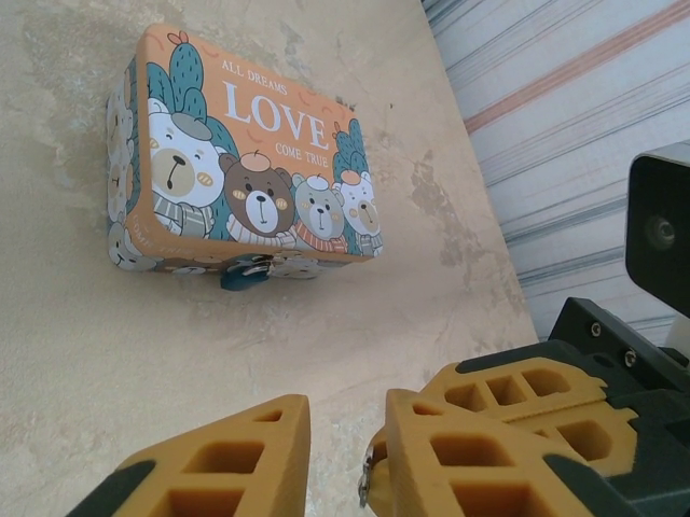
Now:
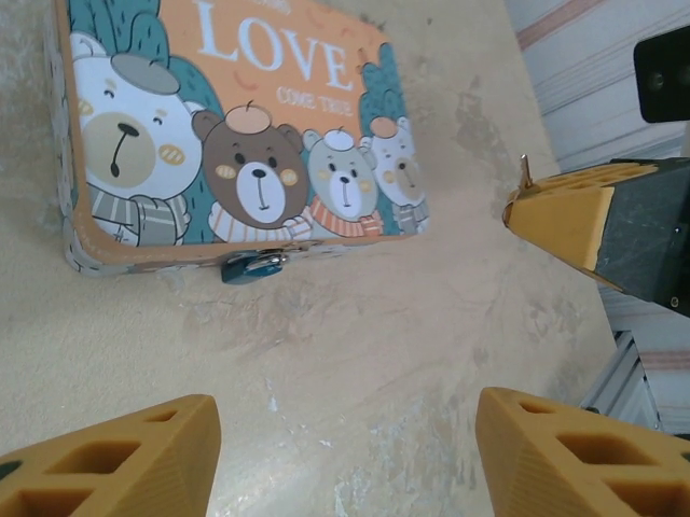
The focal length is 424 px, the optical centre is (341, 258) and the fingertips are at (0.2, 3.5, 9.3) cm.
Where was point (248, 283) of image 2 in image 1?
[240, 290]
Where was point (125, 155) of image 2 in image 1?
[176, 176]
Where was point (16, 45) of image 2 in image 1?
[88, 103]
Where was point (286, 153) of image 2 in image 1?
[280, 187]
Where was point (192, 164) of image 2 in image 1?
[217, 187]
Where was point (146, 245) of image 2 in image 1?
[185, 235]
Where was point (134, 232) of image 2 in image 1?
[179, 225]
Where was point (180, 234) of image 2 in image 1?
[207, 231]
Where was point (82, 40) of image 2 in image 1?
[155, 102]
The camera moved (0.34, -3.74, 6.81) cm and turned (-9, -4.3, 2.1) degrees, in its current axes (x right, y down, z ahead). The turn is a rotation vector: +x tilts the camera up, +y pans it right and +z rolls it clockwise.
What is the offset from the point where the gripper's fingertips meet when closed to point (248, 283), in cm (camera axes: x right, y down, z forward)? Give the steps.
Same point in image 1: (240, 290)
Lens distortion: small
Without the rotation = (240, 290) rotated by (9, 4.3, -2.1) degrees = (273, 226)
Parallax in y = 226 - 283 = -57 px
Pixels from centre = 226 - 258 = -32 px
Depth = (focal length * move down - pixels from centre * move ahead) / parallax = (424 * (-3.74) - (-32) * 6.81) / (-57) = (-1585.76 - (-217.92)) / (-57) = -1367.84 / (-57) = 24.0 cm
Right of the camera = (x - centre x) * depth / focal length = (248 - 341) * 24.0 / 424 = -5.3 cm
Down from the camera = (y - centre y) * depth / focal length = (283 - 258) * 24.0 / 424 = 1.4 cm
From the fingertips = (right, down, depth) - fingertips = (-5.3, 1.4, 24.0) - (0.2, 3.5, 9.3) = (-5.5, -2.1, 14.7) cm
Between the fingers? no
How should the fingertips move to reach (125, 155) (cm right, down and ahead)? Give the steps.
Same point in image 1: (176, 176)
Lens distortion: small
Without the rotation = (176, 176) rotated by (9, 4.3, -2.1) degrees = (201, 113)
Parallax in x = 201 - 125 = 76 px
Pixels from centre = 201 - 341 = -140 px
Depth = (focal length * move right - pixels from centre * move ahead) / parallax = (424 * 0.34 - (-140) * 6.81) / 76 = (144.16 - (-953.4)) / 76 = 1097.56 / 76 = 14.4 cm
Right of the camera = (x - centre x) * depth / focal length = (125 - 341) * 14.4 / 424 = -7.3 cm
Down from the camera = (y - centre y) * depth / focal length = (155 - 258) * 14.4 / 424 = -3.5 cm
From the fingertips = (right, down, depth) - fingertips = (-7.3, -3.5, 14.4) - (0.2, 3.5, 9.3) = (-7.5, -7.0, 5.1) cm
Between the fingers? no
